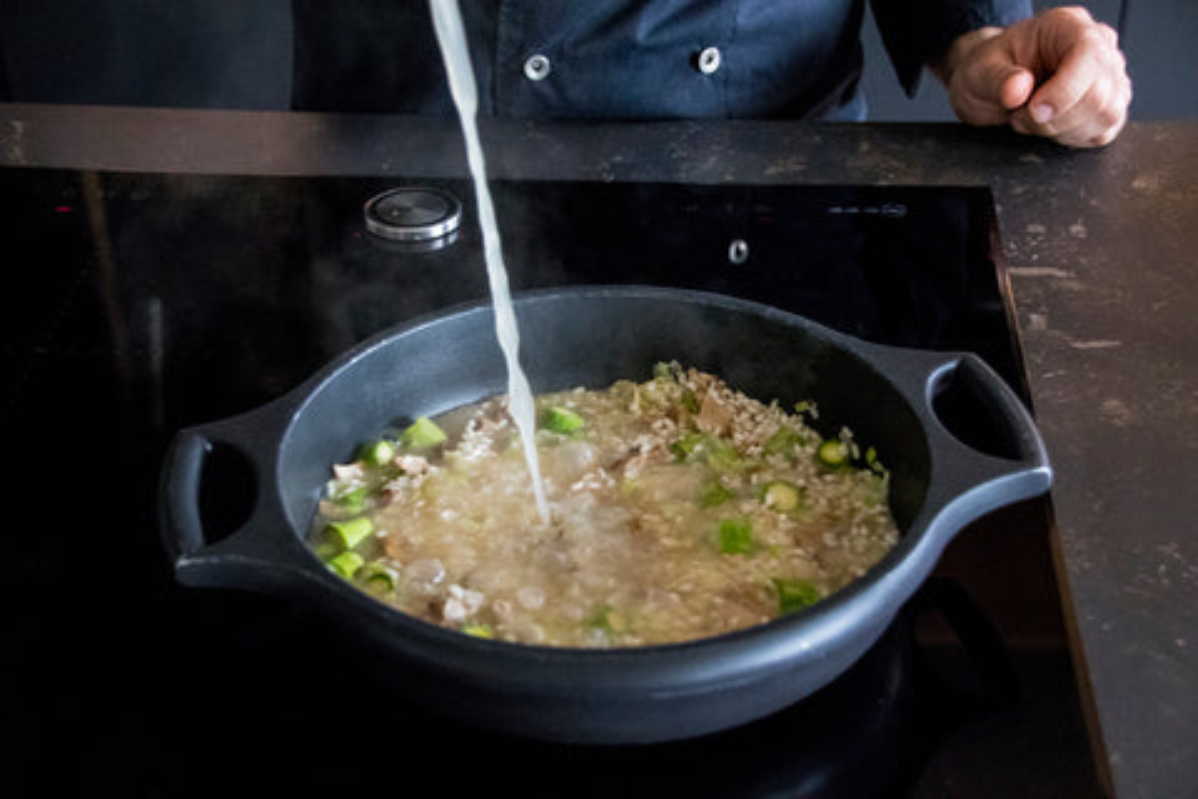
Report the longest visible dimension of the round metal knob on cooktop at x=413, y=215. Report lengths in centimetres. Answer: 5.3 cm.
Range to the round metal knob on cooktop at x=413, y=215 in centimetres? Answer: 108.1 cm.
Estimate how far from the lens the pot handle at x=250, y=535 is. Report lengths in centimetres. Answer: 76.1 cm.
